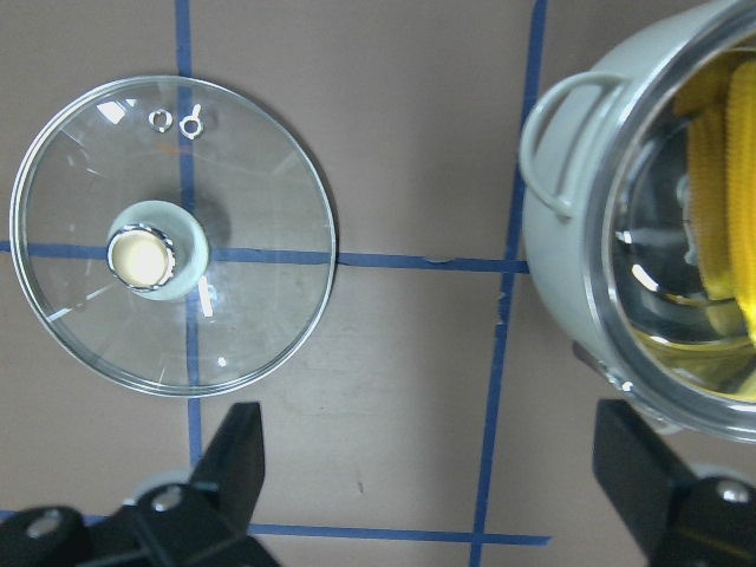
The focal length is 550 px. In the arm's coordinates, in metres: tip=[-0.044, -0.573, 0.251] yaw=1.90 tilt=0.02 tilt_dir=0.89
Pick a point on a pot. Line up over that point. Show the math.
Pot: pixel (610, 247)
Spot straight below the gripper: (407, 257)
Error right in the image: about 0.100 m
Error up in the image: about 0.026 m
Image right, in the arm's axes = (cos(yaw), sin(yaw)) = (cos(1.90), sin(1.90)) = (-0.323, 0.946)
Image up, in the arm's axes = (-sin(yaw), cos(yaw)) = (-0.946, -0.323)
Move = error right * image right + error up * image up = 0.100 * (-0.323, 0.946) + 0.026 * (-0.946, -0.323) = (-0.057, 0.086) m
Goal = tip + move = (-0.044, -0.573) + (-0.057, 0.086) = (-0.101, -0.487) m
Distance to move = sqrt((-0.057)^2 + 0.086^2) = 0.103 m
Lined up to begin with (within 0.02 m)? 0.103 >= 0.02, so no
